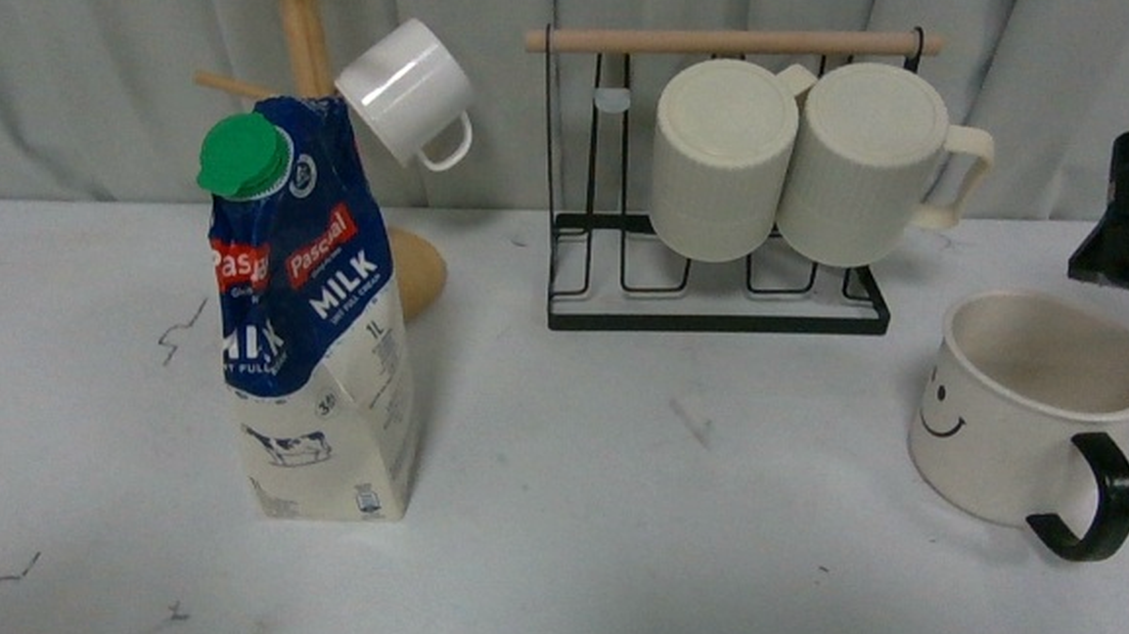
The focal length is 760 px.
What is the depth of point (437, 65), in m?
0.486
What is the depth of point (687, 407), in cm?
45.8
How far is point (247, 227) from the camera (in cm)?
29.0
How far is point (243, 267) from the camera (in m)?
0.295
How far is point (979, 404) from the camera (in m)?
0.342
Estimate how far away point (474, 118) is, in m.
0.523
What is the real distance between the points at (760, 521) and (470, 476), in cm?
16.0
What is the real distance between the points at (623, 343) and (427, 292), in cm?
14.2
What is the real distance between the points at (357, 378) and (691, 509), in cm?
18.9
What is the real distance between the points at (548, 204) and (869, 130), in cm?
22.2
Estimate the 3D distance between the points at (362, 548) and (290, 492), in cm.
5.3
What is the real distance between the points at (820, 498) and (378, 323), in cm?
24.4
